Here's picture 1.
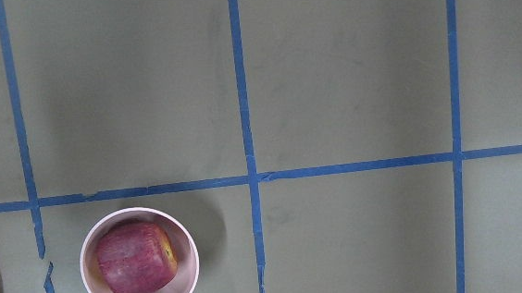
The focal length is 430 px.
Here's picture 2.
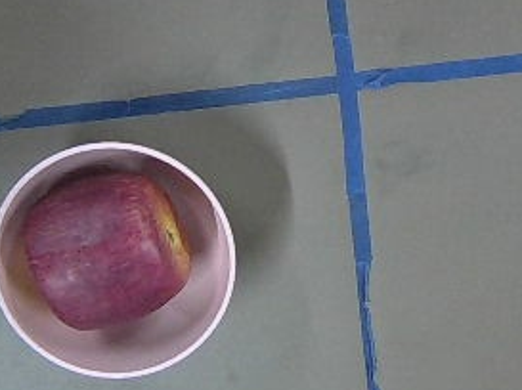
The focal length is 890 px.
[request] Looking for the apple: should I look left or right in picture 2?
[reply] left
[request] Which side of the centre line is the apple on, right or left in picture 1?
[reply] left
